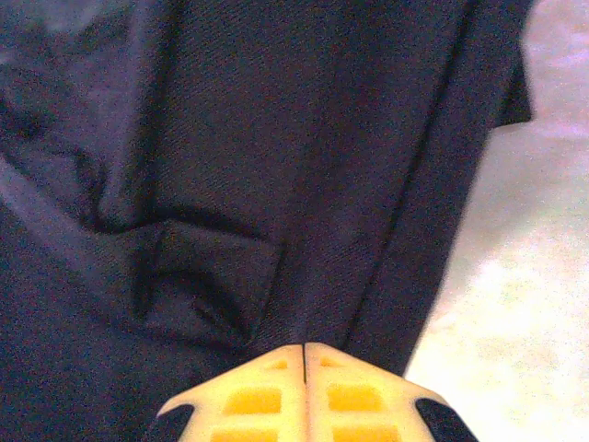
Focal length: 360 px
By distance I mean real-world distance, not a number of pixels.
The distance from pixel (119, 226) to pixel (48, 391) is five inches.
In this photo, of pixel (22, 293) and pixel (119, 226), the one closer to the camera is pixel (119, 226).
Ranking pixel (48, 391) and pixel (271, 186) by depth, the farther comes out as pixel (48, 391).
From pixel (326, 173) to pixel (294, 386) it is three inches.
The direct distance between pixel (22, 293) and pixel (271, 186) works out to six inches.
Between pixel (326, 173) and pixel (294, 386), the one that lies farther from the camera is pixel (326, 173).
